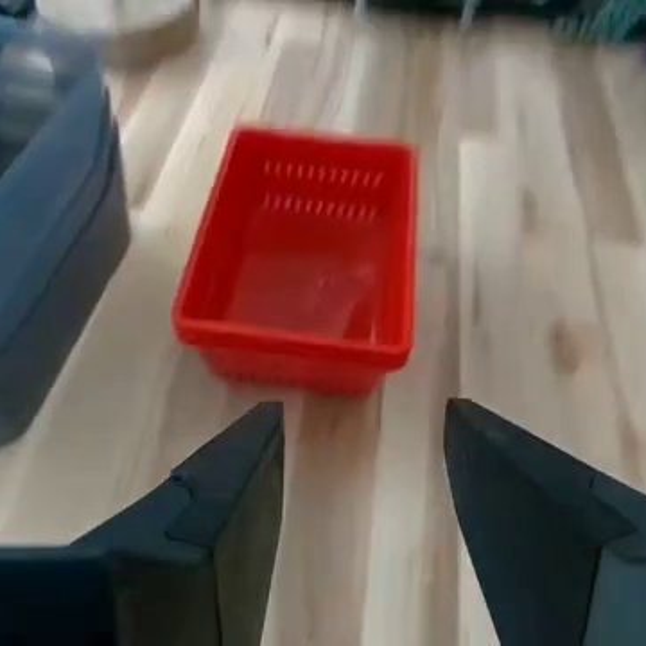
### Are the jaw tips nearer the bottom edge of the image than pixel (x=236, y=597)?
no

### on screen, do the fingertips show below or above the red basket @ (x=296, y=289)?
below

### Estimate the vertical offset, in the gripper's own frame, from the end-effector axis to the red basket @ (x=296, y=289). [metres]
0.046 m down

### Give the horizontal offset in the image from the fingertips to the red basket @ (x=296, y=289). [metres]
0.024 m left

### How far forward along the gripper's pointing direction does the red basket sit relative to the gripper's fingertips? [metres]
approx. 0.253 m

